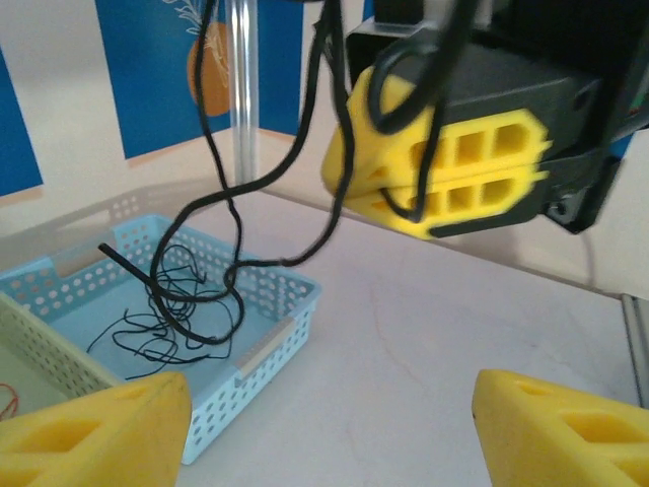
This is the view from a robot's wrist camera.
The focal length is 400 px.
> The surface at (121, 195) — depth in cm? Just the number.
63.1
> Tell me the distance from the viewpoint to the surface at (384, 404). Answer in cm. Just the number.
41.0
> Which is closer to where the photo was taken from, the surface at (568, 141) or the surface at (283, 326)?
surface at (568, 141)
> Q: distance between the surface at (410, 354) and the surface at (283, 326) in cm? Just the number.
17.6
> does the surface at (410, 354) sit closer to the lens than the surface at (312, 212) does
Yes.
> camera to the surface at (124, 414) distance pls
Answer in cm. Just the number.
7.1
